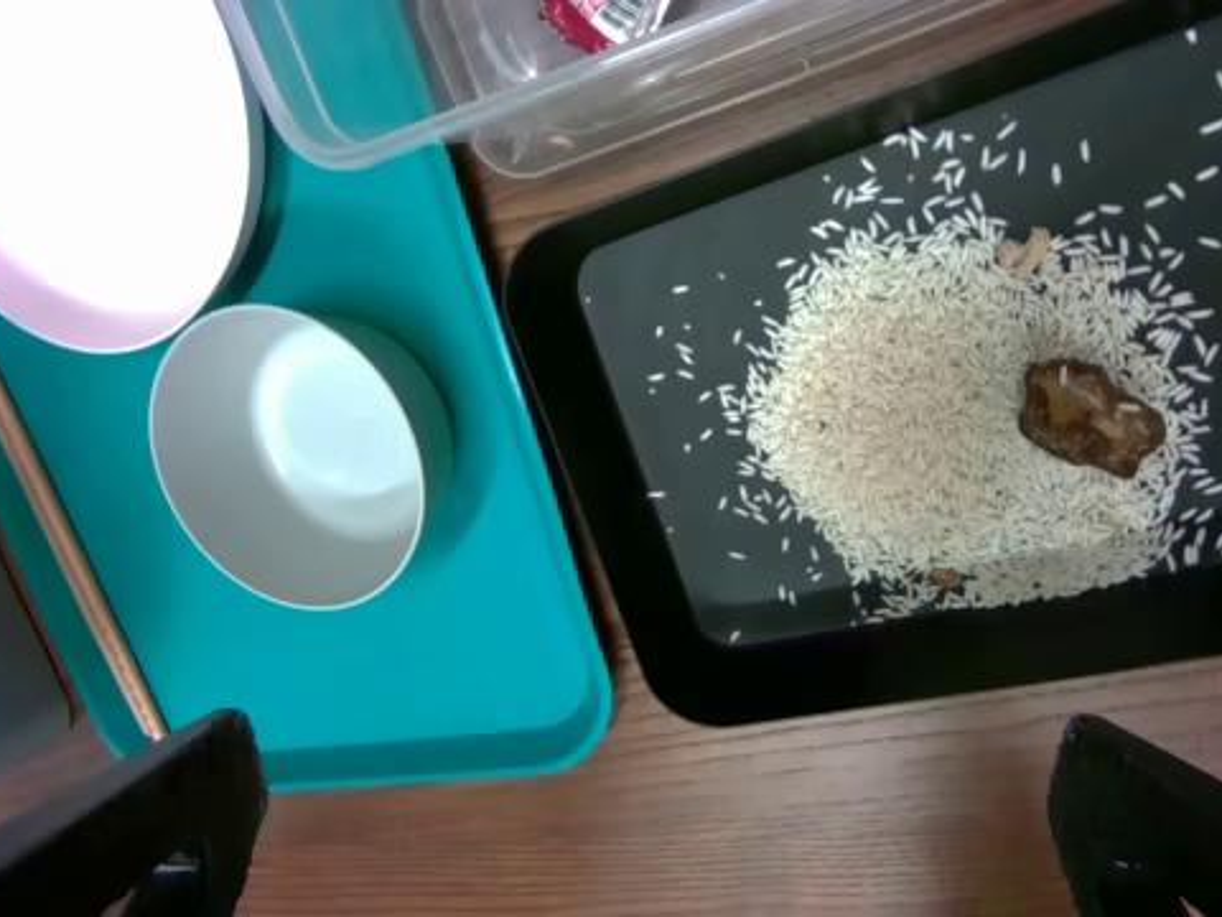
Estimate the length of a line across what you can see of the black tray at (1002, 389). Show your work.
Actual size: about 19.2 cm
Opposite edges: (957, 72), (1044, 677)
Apparent size = sqrt((1044 - 957)^2 + (677 - 72)^2) = 611 px
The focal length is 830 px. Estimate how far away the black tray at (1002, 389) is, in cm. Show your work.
Distance from the camera = focal length * actual size / apparent size = 830 * 19.2 / 611 = 26.1 cm
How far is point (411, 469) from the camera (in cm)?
34.6
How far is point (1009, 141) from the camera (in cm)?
25.5
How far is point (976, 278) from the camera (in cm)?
26.8
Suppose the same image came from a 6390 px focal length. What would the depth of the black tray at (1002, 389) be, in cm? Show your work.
Distance from the camera = focal length * actual size / apparent size = 6390 * 19.2 / 611 = 200.8 cm
